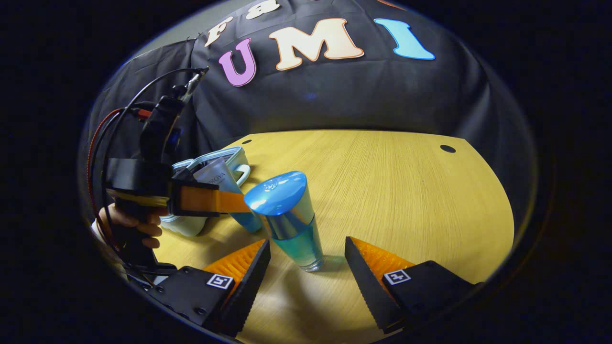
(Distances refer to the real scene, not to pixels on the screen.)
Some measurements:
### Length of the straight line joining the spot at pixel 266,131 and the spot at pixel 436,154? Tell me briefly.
Approximately 803 millimetres.

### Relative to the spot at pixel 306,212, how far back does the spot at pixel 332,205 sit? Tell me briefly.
Just about 175 millimetres.

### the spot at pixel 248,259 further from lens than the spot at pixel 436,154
no

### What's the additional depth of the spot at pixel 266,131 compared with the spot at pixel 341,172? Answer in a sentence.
The spot at pixel 266,131 is farther by 451 millimetres.

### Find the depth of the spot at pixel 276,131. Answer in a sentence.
The depth is 796 millimetres.

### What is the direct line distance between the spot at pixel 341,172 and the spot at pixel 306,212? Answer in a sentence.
The distance is about 275 millimetres.

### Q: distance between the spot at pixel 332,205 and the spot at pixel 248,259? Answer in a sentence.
It's about 196 millimetres.

